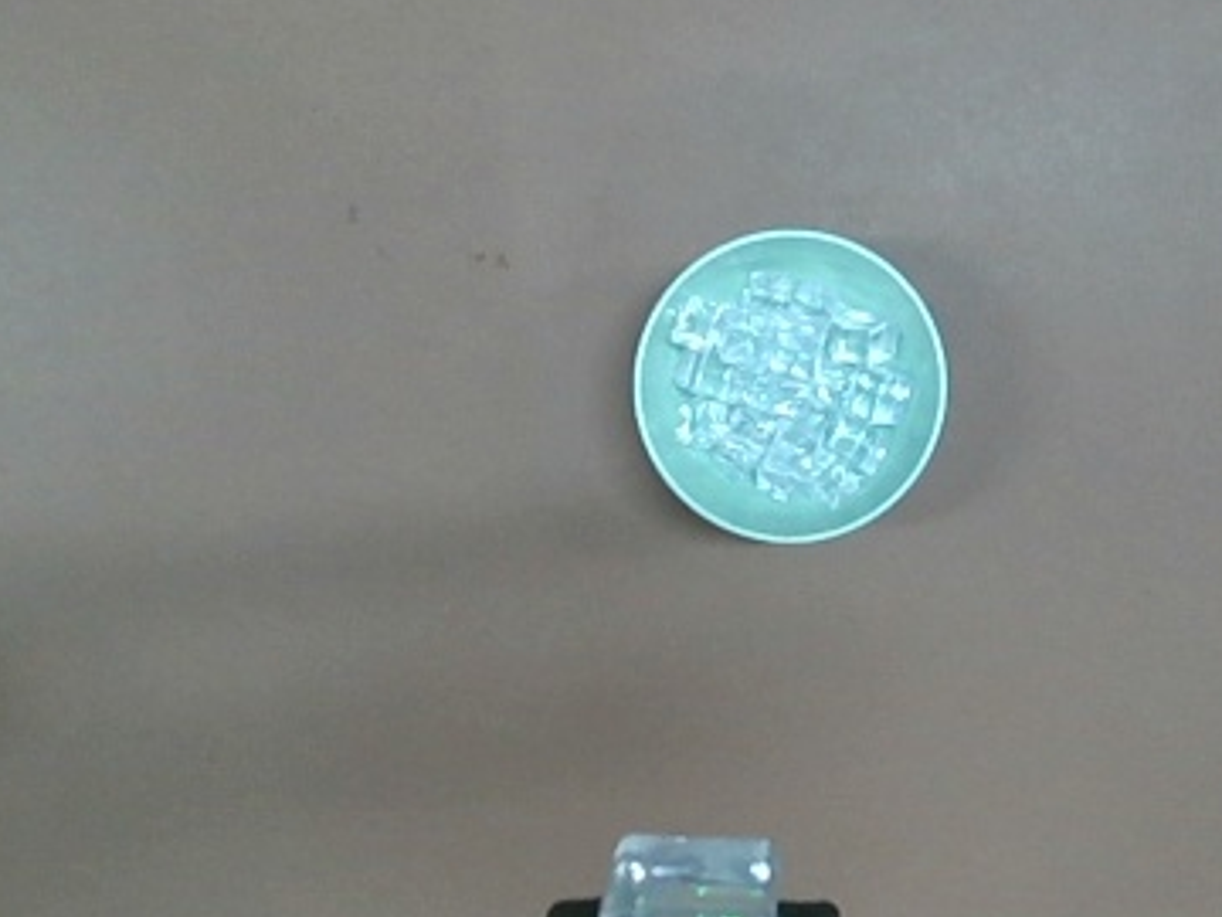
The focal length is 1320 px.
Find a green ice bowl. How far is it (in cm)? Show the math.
Position in the image: (792, 385)
Edges: (633, 387), (948, 387)
Size in the image = 948 − 633 = 315 px
True size ≈ 13.7 cm
Depth = focal length × true size ÷ size in the image = 1320 × 13.7 ÷ 315 = 57.4 cm
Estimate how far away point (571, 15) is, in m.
0.59
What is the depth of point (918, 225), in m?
0.60
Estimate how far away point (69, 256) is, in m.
0.61
